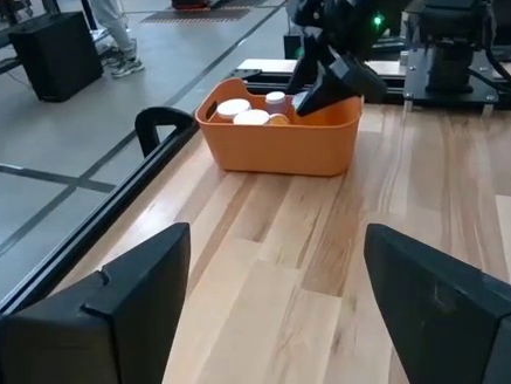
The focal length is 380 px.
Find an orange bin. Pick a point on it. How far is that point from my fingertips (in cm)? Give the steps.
Where the fingertips would meet: pixel (285, 242), depth ~ 11.0 cm
Orange bin: pixel (306, 148), depth ~ 43.5 cm
Forward = object depth - fingertip depth = 43.5 - 11.0 = 32.5 cm
Right of the fingertips ~ 5.5 cm
Down from the fingertips ~ -5.2 cm
Total distance = sqrt(forward**2 + right**2 + down**2) = sqrt(32.5**2 + 5.5**2 + (-5.2)**2) = 33.4 cm
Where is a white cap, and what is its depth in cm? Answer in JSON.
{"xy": [233, 107], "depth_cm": 49.6}
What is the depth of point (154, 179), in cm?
50.7
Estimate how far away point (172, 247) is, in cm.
8.7
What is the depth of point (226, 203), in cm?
44.8
